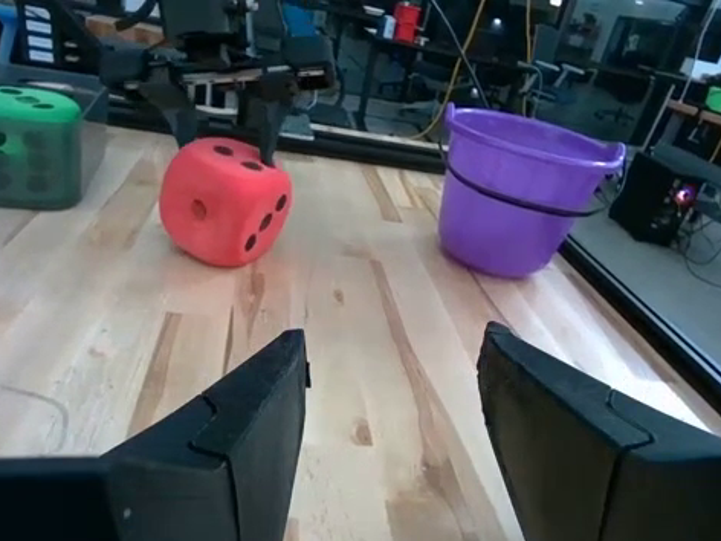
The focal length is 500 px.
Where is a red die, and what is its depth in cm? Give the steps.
Position in the image: (225, 197)
Opposite edges: (167, 168), (277, 234)
Span in the image = √((277 - 167)² + (234 - 168)²) = 128 px
Physical span ≈ 10.2 cm
Distance = focal length · physical span / span in the image = 500 · 10.2 / 128 = 39.8 cm
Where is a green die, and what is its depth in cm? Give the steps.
Position in the image: (22, 145)
Opposite edges: (21, 87), (21, 205)
Span in the image = 205 - 87 = 118 px
Physical span ≈ 10.2 cm
Distance = focal length · physical span / span in the image = 500 · 10.2 / 118 = 43.2 cm
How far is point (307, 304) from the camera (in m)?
0.391
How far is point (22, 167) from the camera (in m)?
0.412
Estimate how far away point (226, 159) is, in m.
0.383
